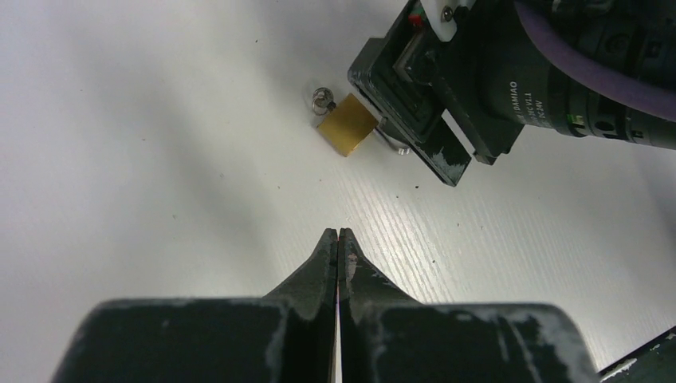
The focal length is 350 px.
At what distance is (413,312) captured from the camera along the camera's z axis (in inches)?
1.31

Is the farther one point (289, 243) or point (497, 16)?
point (289, 243)

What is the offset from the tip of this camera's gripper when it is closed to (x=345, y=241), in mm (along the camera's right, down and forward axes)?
(3, 0, -20)

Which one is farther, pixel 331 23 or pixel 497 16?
pixel 331 23

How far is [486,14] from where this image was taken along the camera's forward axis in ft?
0.468

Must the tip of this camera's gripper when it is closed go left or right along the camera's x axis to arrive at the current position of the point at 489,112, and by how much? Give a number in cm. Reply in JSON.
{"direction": "right", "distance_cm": 7.0}

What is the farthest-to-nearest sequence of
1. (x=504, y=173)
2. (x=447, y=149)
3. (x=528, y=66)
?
(x=504, y=173)
(x=447, y=149)
(x=528, y=66)

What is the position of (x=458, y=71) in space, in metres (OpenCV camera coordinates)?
(0.049, -0.051, 0.146)

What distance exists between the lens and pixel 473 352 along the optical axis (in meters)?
0.031

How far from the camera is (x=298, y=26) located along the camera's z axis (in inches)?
10.20

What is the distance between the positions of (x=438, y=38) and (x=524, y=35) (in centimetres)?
3.2

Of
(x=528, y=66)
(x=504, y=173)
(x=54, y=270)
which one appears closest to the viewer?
(x=528, y=66)

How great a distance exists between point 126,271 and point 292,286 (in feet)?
0.678

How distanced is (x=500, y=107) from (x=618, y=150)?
22.9 centimetres

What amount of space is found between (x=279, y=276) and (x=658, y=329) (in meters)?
0.339

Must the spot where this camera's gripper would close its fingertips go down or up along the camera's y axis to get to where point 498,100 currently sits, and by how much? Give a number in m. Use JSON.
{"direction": "up", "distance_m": 0.058}

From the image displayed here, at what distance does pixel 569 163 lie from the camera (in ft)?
0.963

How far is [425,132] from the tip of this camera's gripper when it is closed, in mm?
67

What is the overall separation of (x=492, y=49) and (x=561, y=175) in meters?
0.200

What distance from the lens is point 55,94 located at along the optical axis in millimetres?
233

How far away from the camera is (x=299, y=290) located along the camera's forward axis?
8.5 cm

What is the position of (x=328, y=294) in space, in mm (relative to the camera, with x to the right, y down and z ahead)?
(-4, 25, 83)

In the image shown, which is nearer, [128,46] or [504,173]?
[128,46]

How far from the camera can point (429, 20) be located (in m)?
0.136

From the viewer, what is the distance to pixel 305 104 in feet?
0.851

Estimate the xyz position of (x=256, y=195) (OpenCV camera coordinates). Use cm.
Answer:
(-6.4, 0.2, 25.3)

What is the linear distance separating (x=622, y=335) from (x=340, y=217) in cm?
27.3
